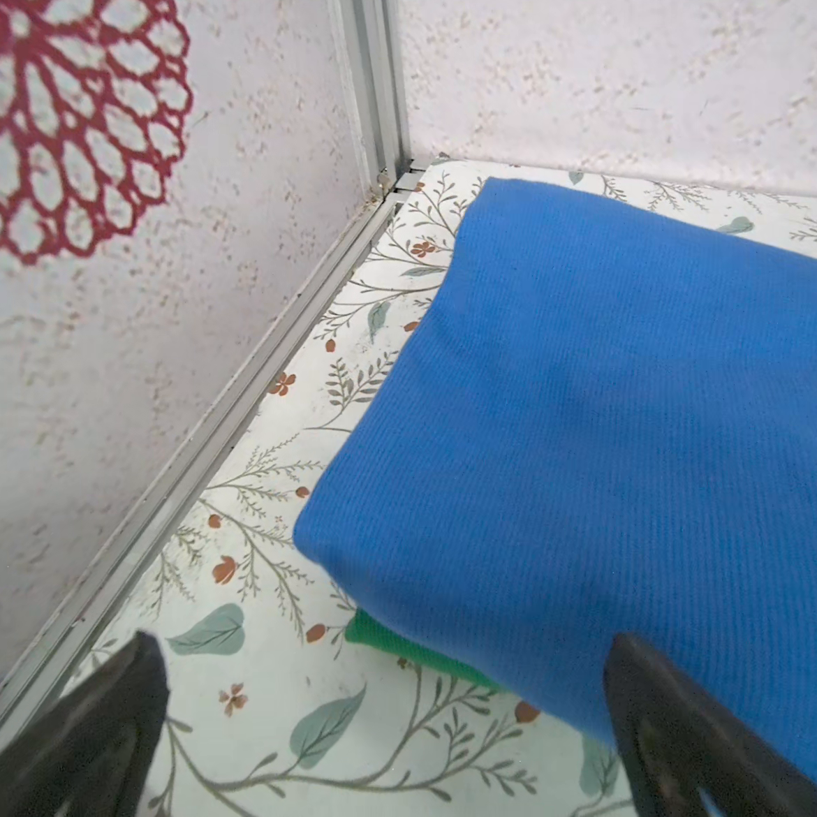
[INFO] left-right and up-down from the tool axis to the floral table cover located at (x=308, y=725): 0.030 meters to the left, 0.094 meters down
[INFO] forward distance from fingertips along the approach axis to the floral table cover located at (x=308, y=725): 0.044 meters
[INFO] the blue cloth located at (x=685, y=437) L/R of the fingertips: Right
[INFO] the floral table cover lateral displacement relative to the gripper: 0.030 meters to the left
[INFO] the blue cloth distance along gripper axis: 0.055 meters
